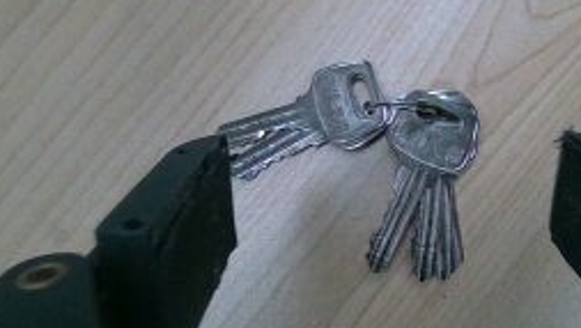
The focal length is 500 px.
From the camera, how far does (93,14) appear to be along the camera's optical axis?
167 mm

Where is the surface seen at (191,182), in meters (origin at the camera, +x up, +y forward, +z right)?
(-0.003, 0.084, -0.016)

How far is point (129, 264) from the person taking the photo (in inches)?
2.81

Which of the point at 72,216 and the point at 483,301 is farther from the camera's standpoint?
the point at 72,216

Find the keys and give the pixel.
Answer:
(435, 138)

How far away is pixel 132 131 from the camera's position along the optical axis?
161 mm

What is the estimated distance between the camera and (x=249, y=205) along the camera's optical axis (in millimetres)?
151

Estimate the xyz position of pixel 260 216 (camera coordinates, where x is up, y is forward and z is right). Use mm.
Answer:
(-15, 150, -8)

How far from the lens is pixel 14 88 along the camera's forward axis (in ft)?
0.557

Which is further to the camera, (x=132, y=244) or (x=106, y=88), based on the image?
(x=106, y=88)

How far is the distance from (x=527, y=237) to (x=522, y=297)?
1.6 cm

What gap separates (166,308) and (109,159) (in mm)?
98

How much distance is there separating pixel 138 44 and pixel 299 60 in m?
0.053

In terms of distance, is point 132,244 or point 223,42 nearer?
point 132,244

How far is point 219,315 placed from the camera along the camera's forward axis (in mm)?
150

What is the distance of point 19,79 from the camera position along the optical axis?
17.0cm

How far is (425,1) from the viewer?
14.8 cm

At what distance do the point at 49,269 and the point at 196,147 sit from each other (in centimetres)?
3.3
